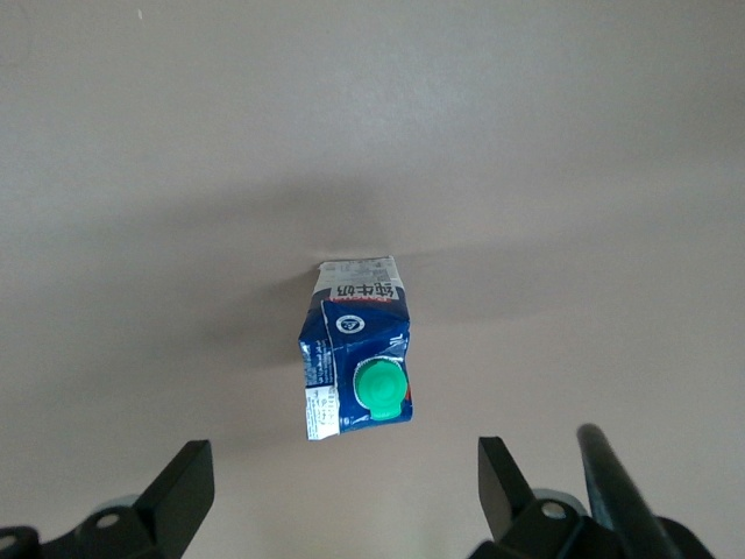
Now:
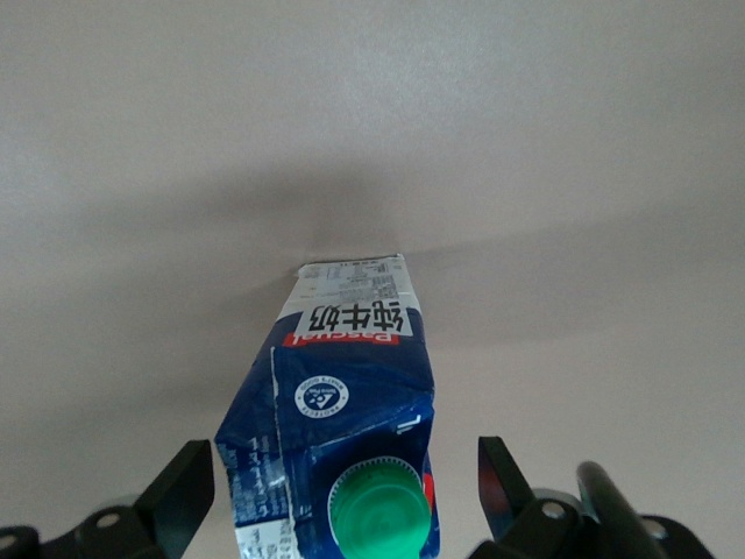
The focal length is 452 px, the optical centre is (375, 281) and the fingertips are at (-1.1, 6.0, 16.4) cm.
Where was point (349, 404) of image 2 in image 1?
[365, 328]
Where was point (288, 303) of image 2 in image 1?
[318, 284]
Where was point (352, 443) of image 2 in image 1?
[367, 345]
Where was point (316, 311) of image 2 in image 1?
[339, 287]
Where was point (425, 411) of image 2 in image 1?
[404, 331]
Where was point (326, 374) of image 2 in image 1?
[351, 314]
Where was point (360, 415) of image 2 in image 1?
[370, 332]
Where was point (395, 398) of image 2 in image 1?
[389, 325]
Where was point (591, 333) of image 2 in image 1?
[536, 315]
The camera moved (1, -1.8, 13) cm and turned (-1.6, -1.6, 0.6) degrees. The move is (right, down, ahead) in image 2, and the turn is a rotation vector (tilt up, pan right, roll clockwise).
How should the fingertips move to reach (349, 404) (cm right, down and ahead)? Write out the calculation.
Match in image 1: (365, 328)
Lens distortion: small
With the camera's turn undone = (365, 328) rotated by (1.6, 1.6, -0.6) degrees = (378, 315)
Disparity in y = 315 - 404 = -89 px
Pixels from centre = 315 - 281 = 34 px
Depth = (focal length * move down - pixels from centre * move ahead) / disparity = (452 * (-1.8) - 34 * 13) / (-89) = (-813.6 - 442) / (-89) = -1255.6 / (-89) = 14.1 cm
Right of the camera = (x - centre x) * depth / focal length = (349 - 375) * 14.1 / 452 = -0.8 cm
Down from the camera = (y - centre y) * depth / focal length = (404 - 281) * 14.1 / 452 = 3.8 cm
From the fingertips = (right, down, depth) - fingertips = (-0.8, 3.8, 14.1) - (-1.1, 6.0, 16.4) = (0.3, -2.2, -2.3) cm
Between the fingers? no
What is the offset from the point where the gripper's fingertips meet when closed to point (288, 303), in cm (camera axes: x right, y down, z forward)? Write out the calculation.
Match in image 1: (318, 284)
Lens distortion: small
With the camera's turn undone = (318, 284) rotated by (1.6, 1.6, -0.6) degrees = (331, 272)
Disparity in x = 331 - 288 = 43 px
Pixels from centre = 331 - 375 = -44 px
Depth = (focal length * move right - pixels from centre * move ahead) / disparity = (452 * 1 - (-44) * 13) / 43 = (452 - (-572)) / 43 = 1024 / 43 = 23.8 cm
Right of the camera = (x - centre x) * depth / focal length = (288 - 375) * 23.8 / 452 = -4.6 cm
Down from the camera = (y - centre y) * depth / focal length = (303 - 281) * 23.8 / 452 = 1.2 cm
From the fingertips = (right, down, depth) - fingertips = (-4.6, 1.2, 23.8) - (-1.1, 6.0, 16.4) = (-3.5, -4.8, 7.4) cm
Between the fingers? no
